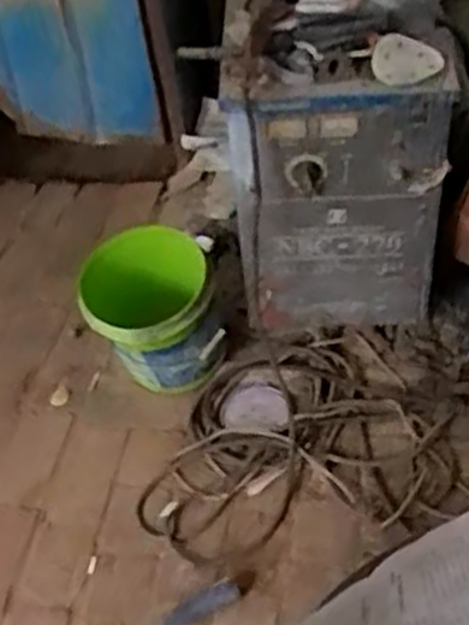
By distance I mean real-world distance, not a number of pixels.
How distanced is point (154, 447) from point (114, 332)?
0.820 feet

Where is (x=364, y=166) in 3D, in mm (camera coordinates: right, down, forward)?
(223, -246, 1491)

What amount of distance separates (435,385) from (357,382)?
0.157 metres

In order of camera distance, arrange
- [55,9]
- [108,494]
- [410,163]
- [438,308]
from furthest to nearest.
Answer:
[55,9]
[438,308]
[108,494]
[410,163]

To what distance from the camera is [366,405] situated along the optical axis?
1670mm

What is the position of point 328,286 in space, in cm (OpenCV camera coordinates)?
(18.5, -5.0, 169.4)

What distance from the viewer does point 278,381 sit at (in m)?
1.764

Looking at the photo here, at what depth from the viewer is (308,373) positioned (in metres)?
1.759

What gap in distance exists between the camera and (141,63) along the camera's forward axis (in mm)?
2280

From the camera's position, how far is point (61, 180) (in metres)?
2.430

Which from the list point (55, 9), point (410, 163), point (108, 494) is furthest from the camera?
point (55, 9)

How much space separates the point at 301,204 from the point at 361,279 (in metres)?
0.223

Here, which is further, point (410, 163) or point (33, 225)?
point (33, 225)

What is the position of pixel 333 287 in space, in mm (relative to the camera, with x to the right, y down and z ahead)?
(194, -48, 1694)

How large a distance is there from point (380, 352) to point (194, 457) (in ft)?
1.429

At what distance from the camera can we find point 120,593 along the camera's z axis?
1.477 m

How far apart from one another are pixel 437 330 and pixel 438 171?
1.534 feet

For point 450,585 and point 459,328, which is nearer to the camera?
point 450,585

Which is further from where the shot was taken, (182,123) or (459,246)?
(182,123)

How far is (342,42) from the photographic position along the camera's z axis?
4.456 feet

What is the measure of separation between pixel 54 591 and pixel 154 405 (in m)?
0.427

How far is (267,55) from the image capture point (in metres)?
1.430

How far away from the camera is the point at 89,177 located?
2.425 m
